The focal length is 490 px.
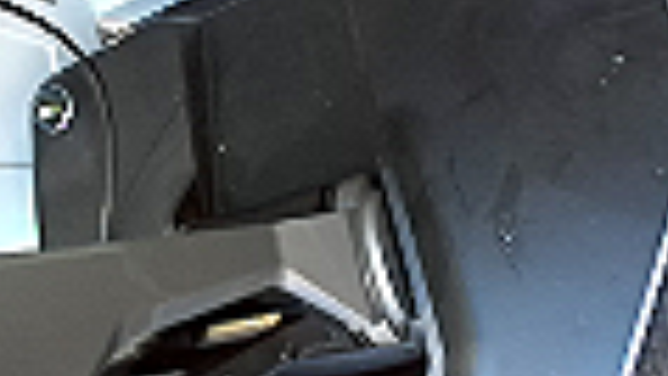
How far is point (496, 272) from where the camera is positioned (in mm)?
377

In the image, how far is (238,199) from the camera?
0.486 m

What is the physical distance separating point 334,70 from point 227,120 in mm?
126

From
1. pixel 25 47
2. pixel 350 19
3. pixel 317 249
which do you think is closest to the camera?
pixel 317 249

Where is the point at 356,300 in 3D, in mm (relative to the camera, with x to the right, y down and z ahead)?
(13, 68, 302)

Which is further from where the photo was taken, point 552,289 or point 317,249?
point 552,289

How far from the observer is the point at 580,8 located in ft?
1.244

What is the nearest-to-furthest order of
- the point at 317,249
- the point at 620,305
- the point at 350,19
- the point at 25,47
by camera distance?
1. the point at 317,249
2. the point at 620,305
3. the point at 350,19
4. the point at 25,47

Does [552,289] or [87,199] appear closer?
[552,289]

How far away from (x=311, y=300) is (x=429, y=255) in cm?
15.0

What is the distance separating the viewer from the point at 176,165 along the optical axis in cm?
49.1

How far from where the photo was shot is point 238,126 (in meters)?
0.507

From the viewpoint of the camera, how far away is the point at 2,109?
0.601 metres

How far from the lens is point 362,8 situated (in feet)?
1.468

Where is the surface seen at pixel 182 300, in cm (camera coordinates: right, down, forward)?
(-5.7, 4.2, 18.1)

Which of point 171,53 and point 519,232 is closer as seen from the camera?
point 519,232

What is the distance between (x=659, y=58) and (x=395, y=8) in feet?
0.674

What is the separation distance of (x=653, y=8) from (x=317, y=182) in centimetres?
29.5

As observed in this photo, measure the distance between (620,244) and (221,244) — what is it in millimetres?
286

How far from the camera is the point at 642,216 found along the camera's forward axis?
35.0 cm

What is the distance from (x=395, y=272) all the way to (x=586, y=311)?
0.138 meters

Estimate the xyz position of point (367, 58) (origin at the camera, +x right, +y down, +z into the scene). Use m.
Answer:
(0.030, -0.116, 0.437)

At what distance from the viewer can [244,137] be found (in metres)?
0.500
